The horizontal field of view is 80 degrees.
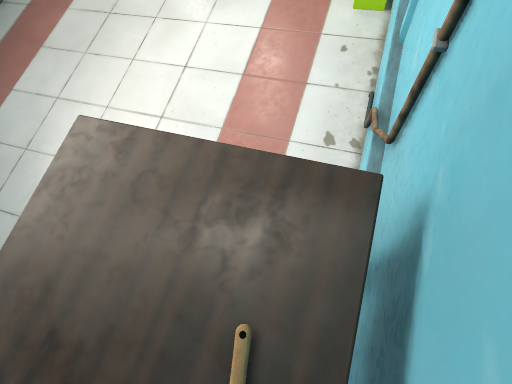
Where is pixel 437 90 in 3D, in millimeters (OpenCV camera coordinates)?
(276, -155, 467)

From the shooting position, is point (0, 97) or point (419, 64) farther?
point (0, 97)

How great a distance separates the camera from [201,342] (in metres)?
0.345

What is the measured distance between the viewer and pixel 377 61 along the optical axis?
1353 millimetres

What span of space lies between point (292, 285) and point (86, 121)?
408 millimetres

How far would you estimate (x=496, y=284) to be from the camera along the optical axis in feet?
0.679

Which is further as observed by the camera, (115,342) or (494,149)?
(115,342)

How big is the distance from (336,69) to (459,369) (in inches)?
52.85

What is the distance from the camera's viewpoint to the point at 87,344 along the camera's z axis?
1.188ft

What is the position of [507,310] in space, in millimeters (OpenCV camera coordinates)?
(155, 73, 190)

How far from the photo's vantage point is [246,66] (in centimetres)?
144.8

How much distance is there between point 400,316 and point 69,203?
18.77 inches

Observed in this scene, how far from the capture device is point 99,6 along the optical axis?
5.822 feet

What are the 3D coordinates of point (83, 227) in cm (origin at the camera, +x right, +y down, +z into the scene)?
(-23.7, 4.9, 42.1)

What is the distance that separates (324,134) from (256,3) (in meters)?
0.869

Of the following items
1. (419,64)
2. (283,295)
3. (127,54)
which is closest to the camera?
(283,295)

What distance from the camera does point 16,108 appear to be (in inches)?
61.34

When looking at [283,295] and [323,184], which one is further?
[323,184]

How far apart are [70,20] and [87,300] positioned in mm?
1975

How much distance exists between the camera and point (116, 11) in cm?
173.6

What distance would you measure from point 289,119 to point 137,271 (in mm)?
1046

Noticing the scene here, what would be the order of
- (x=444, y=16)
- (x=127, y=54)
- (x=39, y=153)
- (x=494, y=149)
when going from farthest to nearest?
(x=127, y=54), (x=39, y=153), (x=444, y=16), (x=494, y=149)

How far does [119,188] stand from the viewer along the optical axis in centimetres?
43.6
